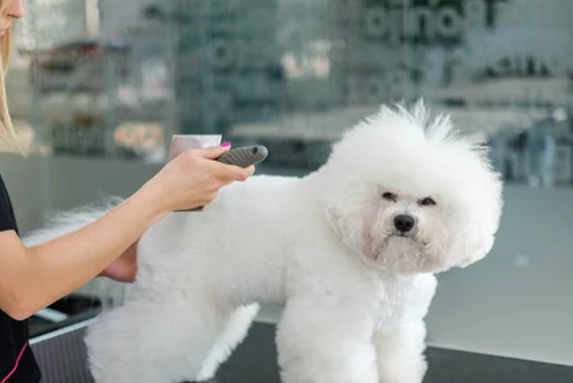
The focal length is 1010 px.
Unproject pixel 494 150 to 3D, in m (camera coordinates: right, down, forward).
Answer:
(0.84, -0.16, 4.09)

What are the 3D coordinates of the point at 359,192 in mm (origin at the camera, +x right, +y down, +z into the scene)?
(108, 1, 1494)

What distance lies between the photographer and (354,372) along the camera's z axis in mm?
1553

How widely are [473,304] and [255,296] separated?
2656 mm

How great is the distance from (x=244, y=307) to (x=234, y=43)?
10.1ft

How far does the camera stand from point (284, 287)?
1614 mm

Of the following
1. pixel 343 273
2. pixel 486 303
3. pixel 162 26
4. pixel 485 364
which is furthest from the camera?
pixel 162 26

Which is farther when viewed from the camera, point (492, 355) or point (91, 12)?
point (91, 12)

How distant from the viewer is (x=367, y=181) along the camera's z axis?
149 centimetres

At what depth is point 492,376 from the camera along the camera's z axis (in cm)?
185

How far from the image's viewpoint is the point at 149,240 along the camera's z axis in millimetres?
1719

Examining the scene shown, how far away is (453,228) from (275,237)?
285 mm

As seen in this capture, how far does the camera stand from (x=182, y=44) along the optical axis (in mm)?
4869

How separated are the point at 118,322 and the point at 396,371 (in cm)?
48

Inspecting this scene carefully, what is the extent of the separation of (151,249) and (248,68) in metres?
3.08

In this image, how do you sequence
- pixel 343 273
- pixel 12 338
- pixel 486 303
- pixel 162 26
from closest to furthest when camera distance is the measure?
1. pixel 12 338
2. pixel 343 273
3. pixel 486 303
4. pixel 162 26

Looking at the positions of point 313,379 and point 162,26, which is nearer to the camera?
point 313,379

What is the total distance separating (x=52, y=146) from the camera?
5.36m

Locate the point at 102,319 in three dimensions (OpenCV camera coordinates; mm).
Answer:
(-324, 225, 1764)

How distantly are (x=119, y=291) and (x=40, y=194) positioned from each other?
3553 mm

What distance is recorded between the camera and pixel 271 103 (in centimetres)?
467

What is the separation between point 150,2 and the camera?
494 centimetres
